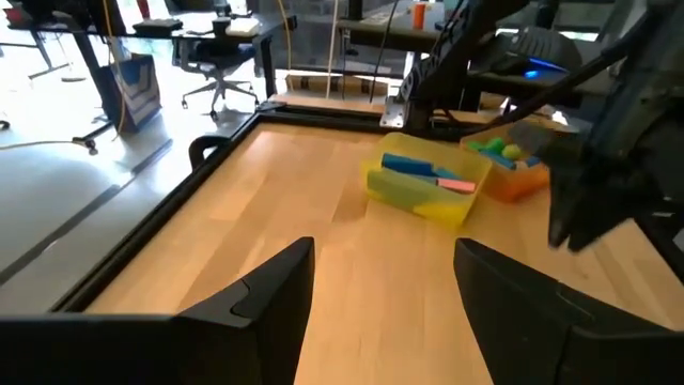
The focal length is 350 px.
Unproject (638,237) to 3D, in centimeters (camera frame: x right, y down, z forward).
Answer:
(43.2, 6.2, 50.4)

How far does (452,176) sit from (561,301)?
537 millimetres

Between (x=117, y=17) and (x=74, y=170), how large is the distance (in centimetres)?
100.6

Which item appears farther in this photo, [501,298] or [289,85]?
[289,85]

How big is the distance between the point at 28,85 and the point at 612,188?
15.276 feet

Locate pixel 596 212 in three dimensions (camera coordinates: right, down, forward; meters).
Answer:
(0.215, 0.014, 0.292)

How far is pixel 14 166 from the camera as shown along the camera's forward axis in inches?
88.63

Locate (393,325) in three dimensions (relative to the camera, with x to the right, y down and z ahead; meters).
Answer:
(0.054, 0.143, 0.382)

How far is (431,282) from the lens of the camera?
0.432 meters

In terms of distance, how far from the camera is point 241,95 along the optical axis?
3293mm

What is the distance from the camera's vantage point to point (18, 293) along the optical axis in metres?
1.450

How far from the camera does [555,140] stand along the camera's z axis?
0.245 meters

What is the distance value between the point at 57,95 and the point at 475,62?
149.30 inches

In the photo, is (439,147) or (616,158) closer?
(616,158)

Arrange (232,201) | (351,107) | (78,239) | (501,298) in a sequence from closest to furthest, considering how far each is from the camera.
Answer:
(501,298) → (232,201) → (351,107) → (78,239)

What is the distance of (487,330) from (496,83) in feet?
3.174

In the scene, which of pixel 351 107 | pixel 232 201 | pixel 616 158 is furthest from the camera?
pixel 351 107

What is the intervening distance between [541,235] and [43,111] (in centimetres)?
379.9

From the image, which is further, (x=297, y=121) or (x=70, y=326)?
(x=297, y=121)

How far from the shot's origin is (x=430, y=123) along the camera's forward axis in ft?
2.471

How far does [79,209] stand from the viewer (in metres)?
1.915

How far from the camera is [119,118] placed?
102.53 inches

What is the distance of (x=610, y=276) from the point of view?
0.445m
